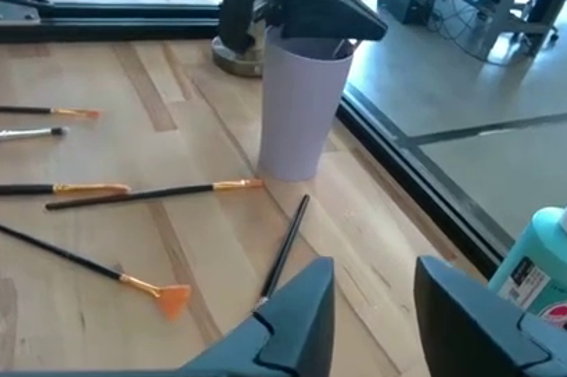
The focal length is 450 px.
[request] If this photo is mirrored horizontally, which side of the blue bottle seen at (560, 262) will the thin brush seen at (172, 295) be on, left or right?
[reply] right
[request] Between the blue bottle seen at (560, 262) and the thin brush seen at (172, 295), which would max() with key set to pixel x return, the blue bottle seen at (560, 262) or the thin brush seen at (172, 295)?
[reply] the blue bottle
